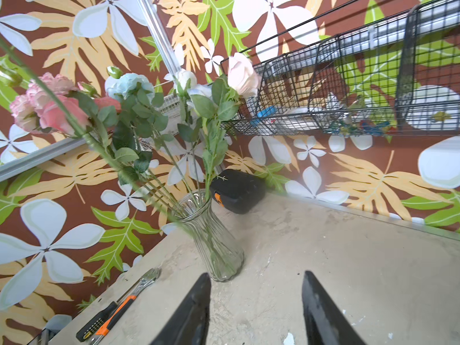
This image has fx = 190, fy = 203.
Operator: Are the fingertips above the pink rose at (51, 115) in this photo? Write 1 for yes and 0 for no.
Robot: 0
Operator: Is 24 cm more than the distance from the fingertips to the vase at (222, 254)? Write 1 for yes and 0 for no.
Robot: 0
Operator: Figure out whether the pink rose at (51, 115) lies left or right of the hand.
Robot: left
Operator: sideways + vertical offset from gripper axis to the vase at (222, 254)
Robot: left: 8.0 cm, then down: 28.2 cm
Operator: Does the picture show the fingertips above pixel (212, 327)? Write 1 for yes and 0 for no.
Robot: 1
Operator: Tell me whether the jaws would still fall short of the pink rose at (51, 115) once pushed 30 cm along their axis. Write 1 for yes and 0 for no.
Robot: 0
